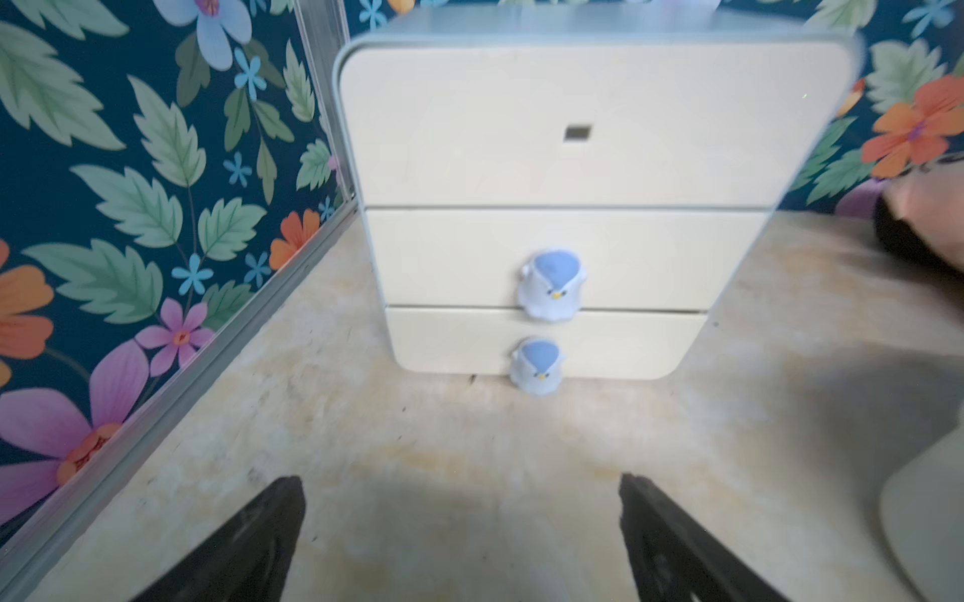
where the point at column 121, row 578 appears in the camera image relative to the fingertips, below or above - Below.
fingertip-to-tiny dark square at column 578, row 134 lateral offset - 0.040 metres to the right.
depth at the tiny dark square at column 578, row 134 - 0.122 metres.
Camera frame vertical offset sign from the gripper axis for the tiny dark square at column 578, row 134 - Up.
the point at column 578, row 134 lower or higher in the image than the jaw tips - Higher.
